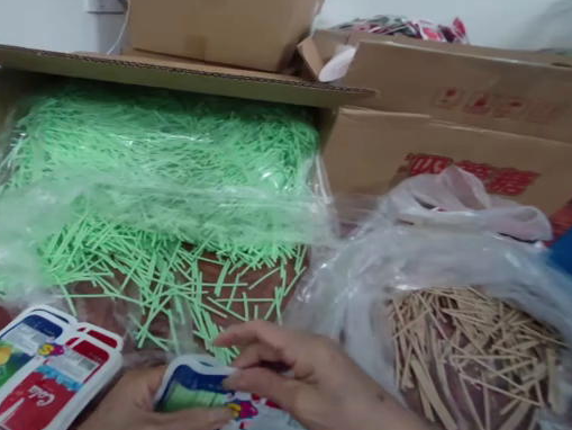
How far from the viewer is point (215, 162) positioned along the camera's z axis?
0.543 metres

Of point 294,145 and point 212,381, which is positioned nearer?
point 212,381

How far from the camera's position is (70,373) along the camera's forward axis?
35.8 centimetres

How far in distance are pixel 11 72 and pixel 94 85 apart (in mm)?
140

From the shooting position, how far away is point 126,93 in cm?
56.7

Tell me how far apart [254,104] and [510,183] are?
1.709ft

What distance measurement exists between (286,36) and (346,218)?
58.4 centimetres

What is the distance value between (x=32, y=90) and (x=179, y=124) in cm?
24.8

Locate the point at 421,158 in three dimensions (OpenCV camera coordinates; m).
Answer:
(0.251, -0.145, 0.712)

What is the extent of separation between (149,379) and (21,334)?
0.711 feet

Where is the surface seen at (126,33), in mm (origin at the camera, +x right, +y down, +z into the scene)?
(-426, -652, 815)

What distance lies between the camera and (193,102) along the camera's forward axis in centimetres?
59.6

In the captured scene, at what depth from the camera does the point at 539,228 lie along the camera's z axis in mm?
620

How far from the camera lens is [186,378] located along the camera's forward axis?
0.278 meters

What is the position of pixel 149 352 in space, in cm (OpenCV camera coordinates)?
(-15.2, 20.0, 40.5)

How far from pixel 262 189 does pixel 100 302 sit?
30.7 cm

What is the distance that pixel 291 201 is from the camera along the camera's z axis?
57.5cm

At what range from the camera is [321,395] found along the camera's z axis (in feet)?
0.820

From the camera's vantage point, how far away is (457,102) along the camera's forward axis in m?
0.610
